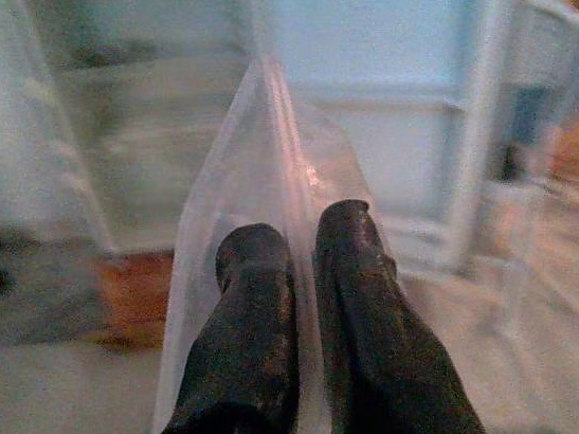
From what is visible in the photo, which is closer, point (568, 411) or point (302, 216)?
point (302, 216)

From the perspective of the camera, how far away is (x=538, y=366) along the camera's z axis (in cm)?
94.8

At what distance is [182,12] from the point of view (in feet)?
3.299

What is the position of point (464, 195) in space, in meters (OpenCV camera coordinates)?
(0.266, -0.033, 0.663)

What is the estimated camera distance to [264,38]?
667 mm

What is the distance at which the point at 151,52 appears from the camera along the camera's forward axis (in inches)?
41.20

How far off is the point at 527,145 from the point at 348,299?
98.0 cm

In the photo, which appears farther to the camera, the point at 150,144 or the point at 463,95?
the point at 150,144

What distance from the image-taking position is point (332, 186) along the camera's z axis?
122 mm

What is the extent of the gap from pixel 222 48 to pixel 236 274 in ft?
3.530

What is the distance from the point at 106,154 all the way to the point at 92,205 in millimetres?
120

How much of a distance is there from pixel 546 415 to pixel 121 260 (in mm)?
976

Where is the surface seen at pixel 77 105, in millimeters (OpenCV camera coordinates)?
(-452, -238, 895)

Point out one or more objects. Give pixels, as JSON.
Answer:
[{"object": "clear plastic bag", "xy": [273, 156]}]

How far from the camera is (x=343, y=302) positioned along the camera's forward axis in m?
0.069

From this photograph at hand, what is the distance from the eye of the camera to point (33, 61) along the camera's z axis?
762 millimetres

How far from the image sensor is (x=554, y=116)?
832 mm
